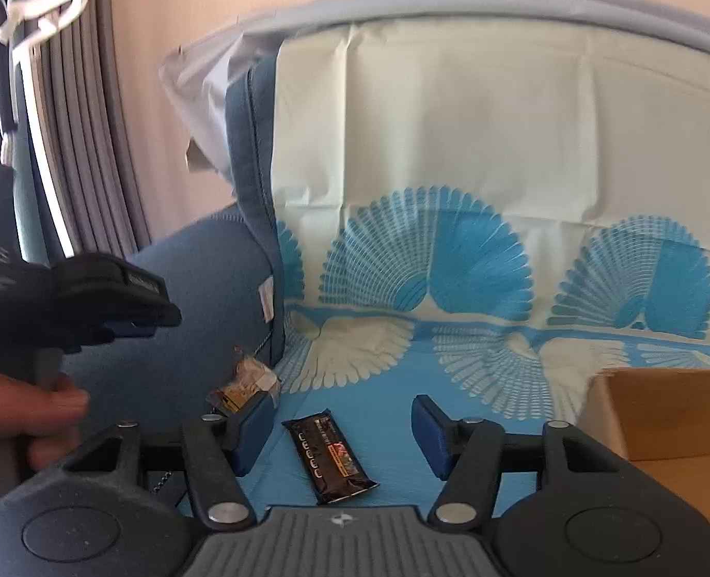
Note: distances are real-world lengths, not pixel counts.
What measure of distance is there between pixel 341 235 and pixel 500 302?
0.715ft

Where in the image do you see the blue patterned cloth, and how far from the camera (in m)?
(451, 388), 0.419 m

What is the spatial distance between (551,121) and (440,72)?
0.15 metres

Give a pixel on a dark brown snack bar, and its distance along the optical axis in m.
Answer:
(330, 460), 0.324 m

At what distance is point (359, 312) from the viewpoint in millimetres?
509

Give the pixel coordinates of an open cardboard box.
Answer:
(677, 429)

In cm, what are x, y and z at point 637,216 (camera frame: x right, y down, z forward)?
(36.2, -9.7, 39.0)

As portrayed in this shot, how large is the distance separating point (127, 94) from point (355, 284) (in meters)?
0.70

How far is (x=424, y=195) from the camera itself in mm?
455

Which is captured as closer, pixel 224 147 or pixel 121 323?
pixel 121 323

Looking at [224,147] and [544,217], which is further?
[224,147]

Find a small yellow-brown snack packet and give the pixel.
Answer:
(244, 386)

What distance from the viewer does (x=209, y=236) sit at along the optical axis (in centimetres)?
46.9

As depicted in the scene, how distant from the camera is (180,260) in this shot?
40.3 centimetres

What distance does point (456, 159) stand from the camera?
439mm

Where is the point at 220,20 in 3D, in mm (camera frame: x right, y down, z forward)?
(-251, -519, 574)

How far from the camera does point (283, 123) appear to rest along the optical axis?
1.535ft

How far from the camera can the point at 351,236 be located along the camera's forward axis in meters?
0.47

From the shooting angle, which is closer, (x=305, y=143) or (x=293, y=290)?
(x=305, y=143)

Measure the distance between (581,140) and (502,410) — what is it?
1.103ft

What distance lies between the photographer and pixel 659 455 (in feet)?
0.82
